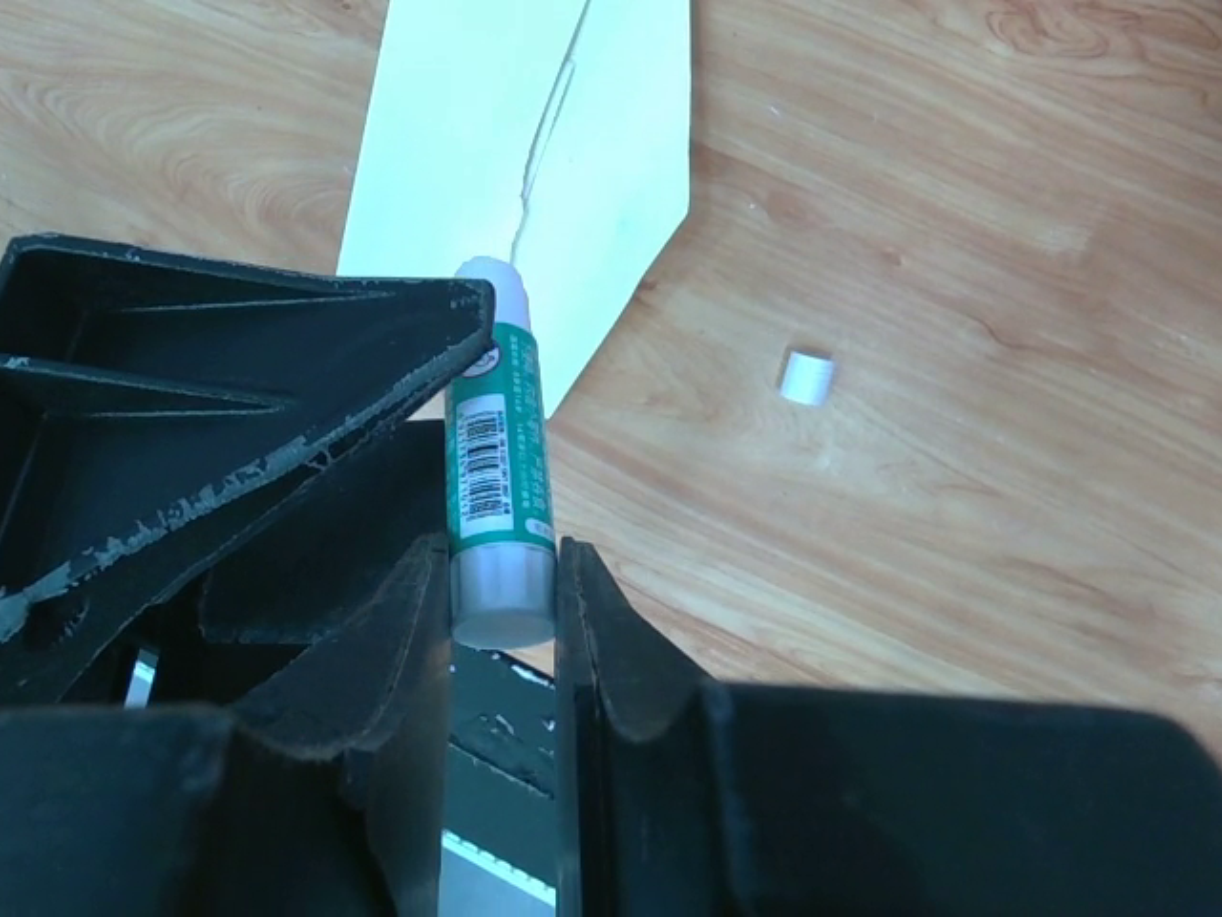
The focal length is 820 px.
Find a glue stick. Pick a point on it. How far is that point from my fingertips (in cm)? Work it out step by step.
Where the fingertips would meet: pixel (466, 553), depth: about 14.9 cm
Glue stick: pixel (499, 495), depth: about 14.1 cm
Forward = object depth - fingertip depth = 14.1 - 14.9 = -0.8 cm
Right of the fingertips: about 0.6 cm
Down from the fingertips: about -1.1 cm
Distance = sqrt(forward^2 + right^2 + down^2) = sqrt((-0.8)^2 + 0.6^2 + (-1.1)^2) = 1.5 cm
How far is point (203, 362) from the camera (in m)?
0.14
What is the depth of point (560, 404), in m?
0.41
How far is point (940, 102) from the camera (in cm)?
33.8
